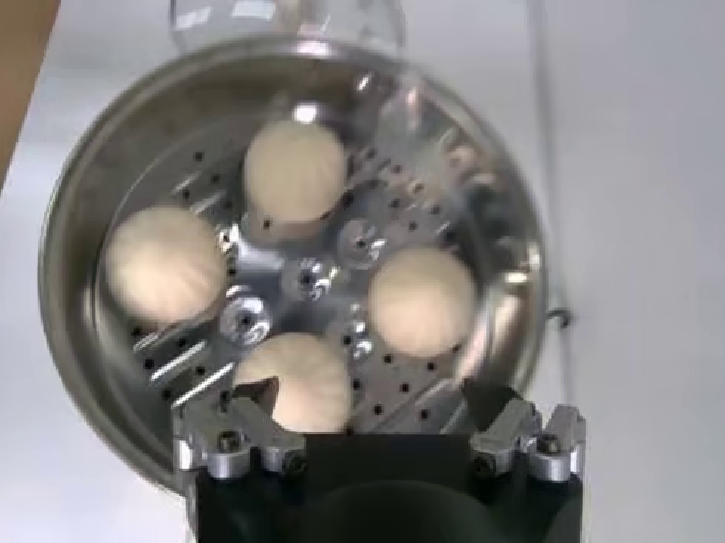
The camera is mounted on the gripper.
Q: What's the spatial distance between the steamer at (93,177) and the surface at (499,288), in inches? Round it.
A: 11 inches.
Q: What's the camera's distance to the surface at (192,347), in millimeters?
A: 324 millimeters.
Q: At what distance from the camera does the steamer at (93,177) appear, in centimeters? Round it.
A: 29 centimeters.
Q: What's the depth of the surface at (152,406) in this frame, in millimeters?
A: 306 millimeters.
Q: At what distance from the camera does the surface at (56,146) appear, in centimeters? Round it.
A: 50 centimeters.
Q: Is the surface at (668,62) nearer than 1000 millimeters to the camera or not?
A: Yes.
